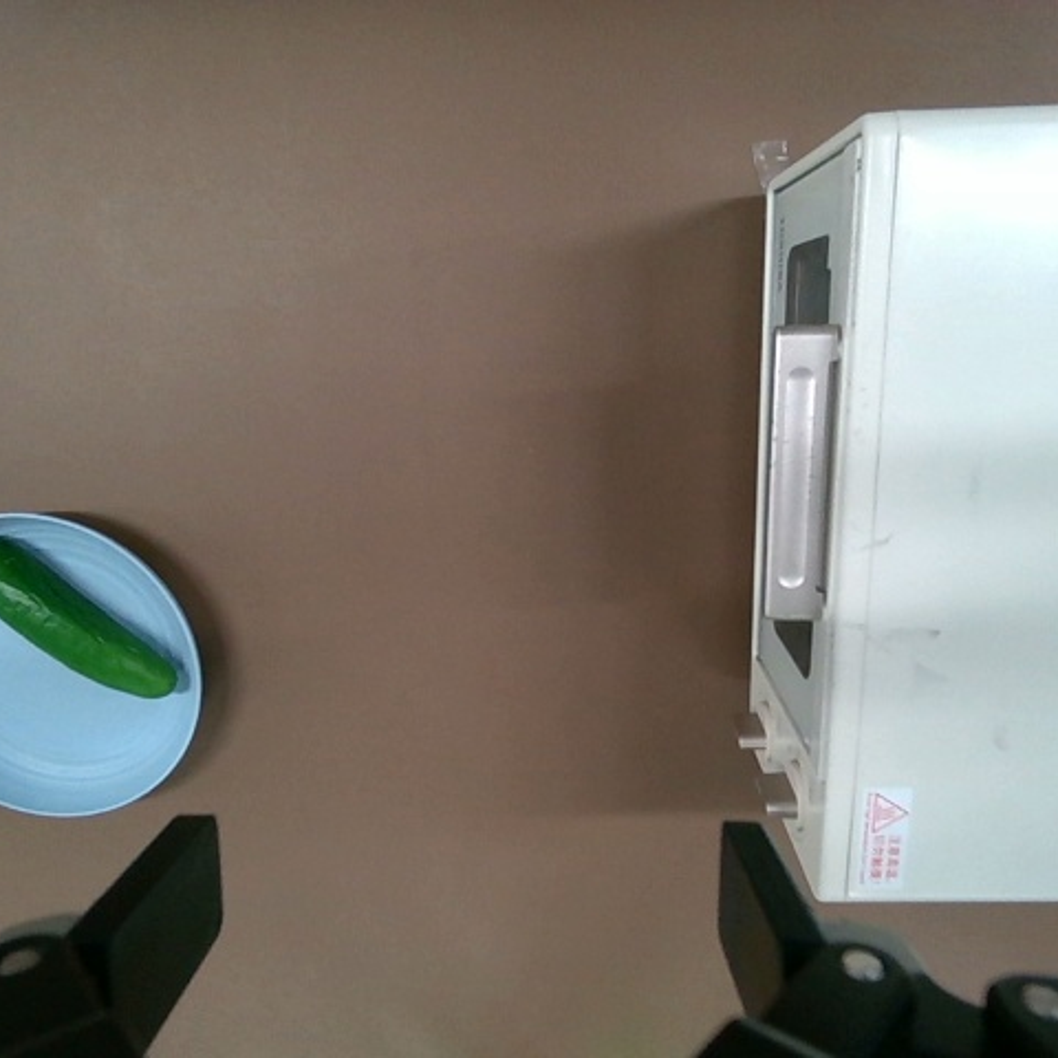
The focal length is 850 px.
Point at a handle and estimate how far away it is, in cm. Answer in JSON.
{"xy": [805, 351], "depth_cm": 36.5}
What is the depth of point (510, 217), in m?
0.533
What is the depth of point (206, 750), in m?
0.625
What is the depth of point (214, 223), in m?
0.537
